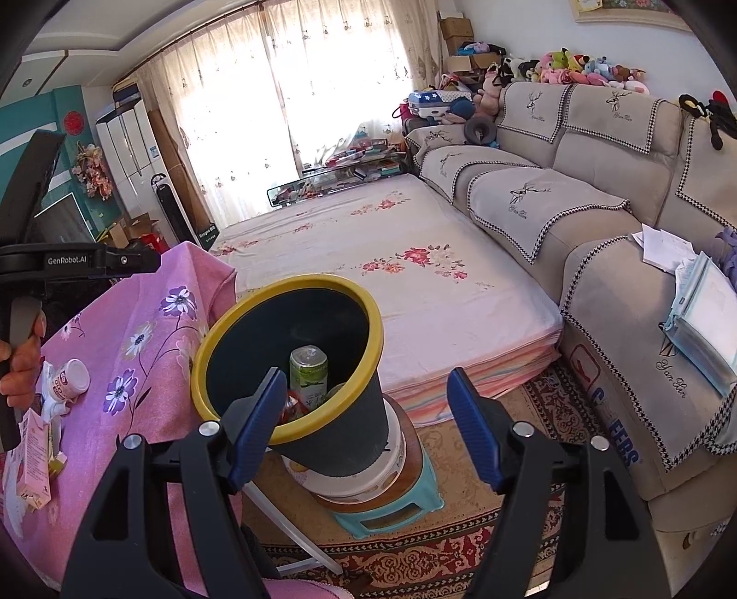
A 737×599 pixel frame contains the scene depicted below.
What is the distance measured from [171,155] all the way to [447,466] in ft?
10.316

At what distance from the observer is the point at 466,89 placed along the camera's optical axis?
6.121 ft

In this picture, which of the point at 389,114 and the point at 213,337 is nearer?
the point at 213,337

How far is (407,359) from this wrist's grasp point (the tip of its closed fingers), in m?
0.708

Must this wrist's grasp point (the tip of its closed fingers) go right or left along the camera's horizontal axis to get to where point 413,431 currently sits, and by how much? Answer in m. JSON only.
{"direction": "right", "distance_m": 0.090}

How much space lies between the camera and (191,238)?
7.098 ft

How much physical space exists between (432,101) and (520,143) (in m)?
0.770

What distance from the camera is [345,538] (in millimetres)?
586

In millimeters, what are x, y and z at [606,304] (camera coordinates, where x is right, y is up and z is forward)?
(612, -7, 526)

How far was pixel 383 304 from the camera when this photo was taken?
103.3cm

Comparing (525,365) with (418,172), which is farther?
(418,172)

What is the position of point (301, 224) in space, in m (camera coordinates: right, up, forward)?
(-0.450, 0.532, 1.879)

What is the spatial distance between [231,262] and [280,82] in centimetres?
180.5

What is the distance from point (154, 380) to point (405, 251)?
1181 mm

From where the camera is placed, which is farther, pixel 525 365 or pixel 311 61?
pixel 311 61

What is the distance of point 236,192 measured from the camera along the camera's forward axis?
2.511 m

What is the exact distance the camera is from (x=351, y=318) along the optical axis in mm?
351

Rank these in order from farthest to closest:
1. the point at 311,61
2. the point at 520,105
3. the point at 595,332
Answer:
the point at 311,61
the point at 520,105
the point at 595,332

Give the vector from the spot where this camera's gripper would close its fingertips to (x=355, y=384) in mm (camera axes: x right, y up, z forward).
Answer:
(-10, -34, 102)

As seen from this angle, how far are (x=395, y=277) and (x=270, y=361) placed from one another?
0.809m

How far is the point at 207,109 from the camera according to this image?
76.34 inches

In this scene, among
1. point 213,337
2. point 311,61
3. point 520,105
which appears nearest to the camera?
point 213,337

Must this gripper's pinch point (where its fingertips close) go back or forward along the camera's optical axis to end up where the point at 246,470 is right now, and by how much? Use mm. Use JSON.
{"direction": "back", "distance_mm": 63}

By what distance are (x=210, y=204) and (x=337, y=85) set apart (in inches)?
68.45

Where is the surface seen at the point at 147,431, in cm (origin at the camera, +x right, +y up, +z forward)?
(-19.1, -11.3, 17.2)

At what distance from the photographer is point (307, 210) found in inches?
82.60

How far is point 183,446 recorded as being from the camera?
6.0 centimetres
